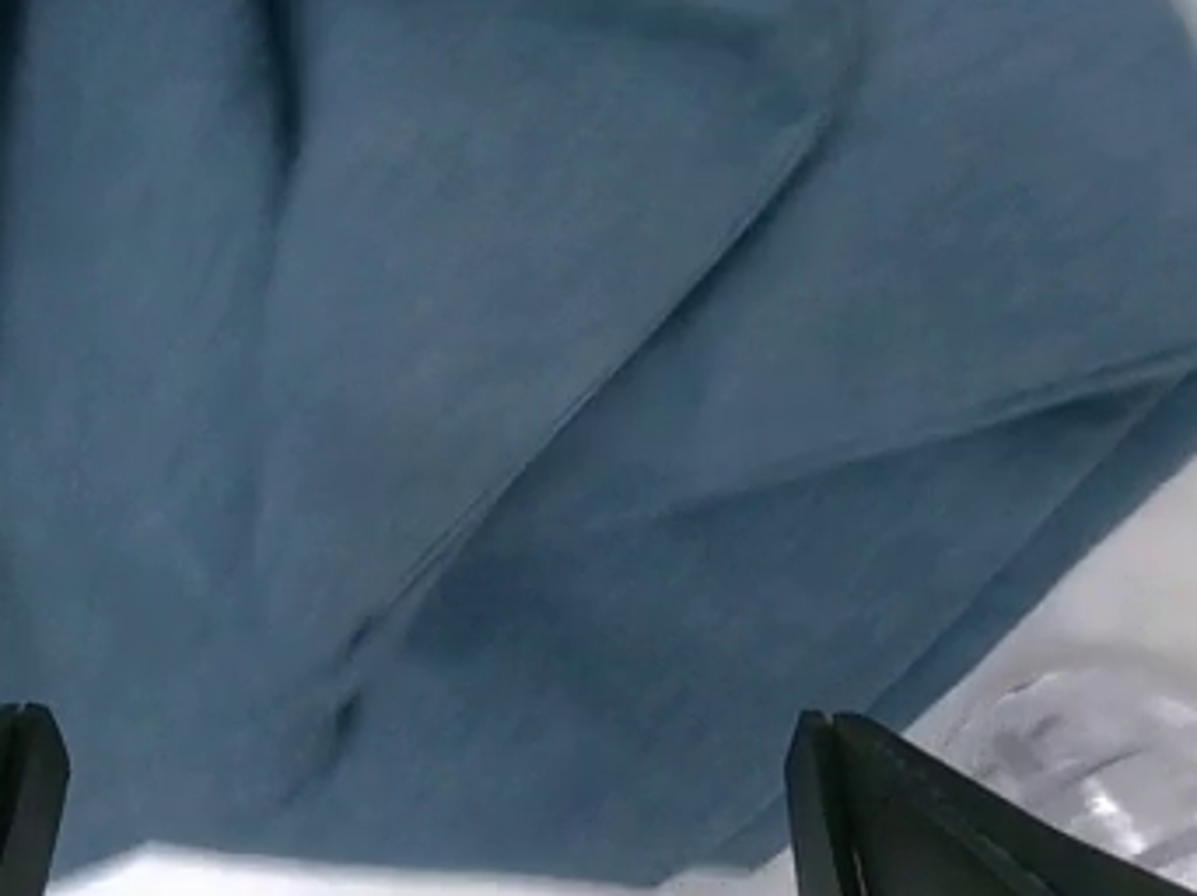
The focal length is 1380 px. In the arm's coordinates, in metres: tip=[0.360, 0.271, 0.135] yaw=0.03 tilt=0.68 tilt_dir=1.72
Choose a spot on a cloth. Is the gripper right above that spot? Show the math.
Cloth: pixel (530, 257)
Spot straight below the gripper: (500, 549)
Error right in the picture ≈ 0.008 m
Error up in the picture ≈ 0.053 m
Picture right, in the arm's axes = (cos(yaw), sin(yaw)) = (cos(0.03), sin(0.03)) = (1.000, 0.030)
Picture up, in the arm's axes = (-sin(yaw), cos(yaw)) = (-0.030, 1.000)
Move = error right × picture right + error up × picture up = 0.008 × (1.000, 0.030) + 0.053 × (-0.030, 1.000) = (0.006, 0.053) m
Target = tip + move = (0.360, 0.271) + (0.006, 0.053) = (0.366, 0.324) m
Length of the move = √(0.006² + 0.053²) = 0.053 m
Lined up (within 0.02 m)? 0.053 ≥ 0.02, so no
